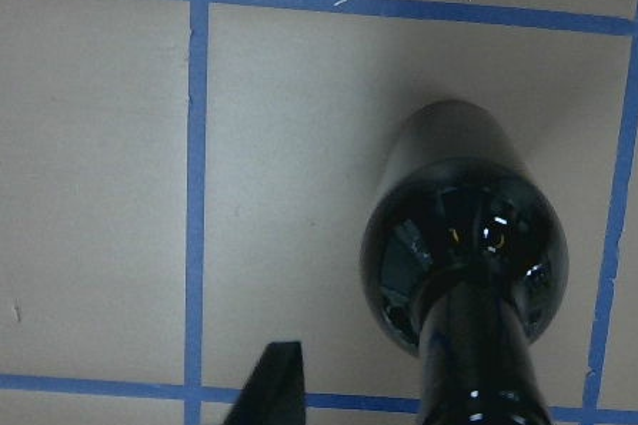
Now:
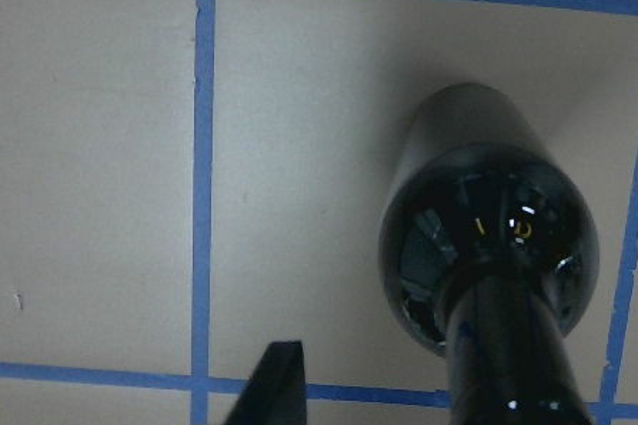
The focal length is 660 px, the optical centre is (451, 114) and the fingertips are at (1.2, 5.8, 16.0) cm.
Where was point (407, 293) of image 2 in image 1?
[387, 300]
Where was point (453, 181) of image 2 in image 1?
[430, 194]
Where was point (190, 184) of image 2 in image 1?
[184, 199]
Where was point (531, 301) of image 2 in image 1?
[499, 305]
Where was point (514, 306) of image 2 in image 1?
[483, 309]
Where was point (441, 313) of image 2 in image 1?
[417, 317]
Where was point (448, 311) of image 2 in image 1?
[423, 315]
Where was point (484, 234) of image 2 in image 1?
[459, 243]
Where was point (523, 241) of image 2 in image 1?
[495, 250]
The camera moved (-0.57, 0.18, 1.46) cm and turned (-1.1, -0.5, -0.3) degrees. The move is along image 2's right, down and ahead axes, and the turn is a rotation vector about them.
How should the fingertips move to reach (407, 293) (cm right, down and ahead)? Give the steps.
Match in image 1: (387, 300)
Lens distortion: small
Corrected for the turn = (387, 300) rotated by (1.1, 0.5, 0.3) degrees = (392, 286)
Parallax in x = 392 - 407 = -15 px
Pixels from centre = 392 - 451 = -59 px
Depth = (focal length * move right - pixels from centre * move ahead) / parallax = (660 * (-0.57) - (-59) * 1.46) / (-15) = (-376.2 - (-86.14)) / (-15) = -290.06 / (-15) = 19.3 cm
Right of the camera = (x - centre x) * depth / focal length = (407 - 451) * 19.3 / 660 = -1.3 cm
Down from the camera = (y - centre y) * depth / focal length = (293 - 114) * 19.3 / 660 = 5.2 cm
From the fingertips = (right, down, depth) - fingertips = (-1.3, 5.2, 19.3) - (1.2, 5.8, 16.0) = (-2.5, -0.6, 3.3) cm
Between the fingers? no
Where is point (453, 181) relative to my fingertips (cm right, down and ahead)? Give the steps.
Match in image 1: (430, 194)
Lens distortion: small
Corrected for the turn = (430, 194) rotated by (1.1, 0.5, 0.3) degrees = (435, 181)
Parallax in x = 435 - 453 = -18 px
Pixels from centre = 435 - 451 = -16 px
Depth = (focal length * move right - pixels from centre * move ahead) / parallax = (660 * (-0.57) - (-16) * 1.46) / (-18) = (-376.2 - (-23.36)) / (-18) = -352.84 / (-18) = 19.6 cm
Right of the camera = (x - centre x) * depth / focal length = (453 - 451) * 19.6 / 660 = 0.1 cm
Down from the camera = (y - centre y) * depth / focal length = (181 - 114) * 19.6 / 660 = 2.0 cm
From the fingertips = (right, down, depth) - fingertips = (0.1, 2.0, 19.6) - (1.2, 5.8, 16.0) = (-1.1, -3.8, 3.6) cm
Between the fingers? no
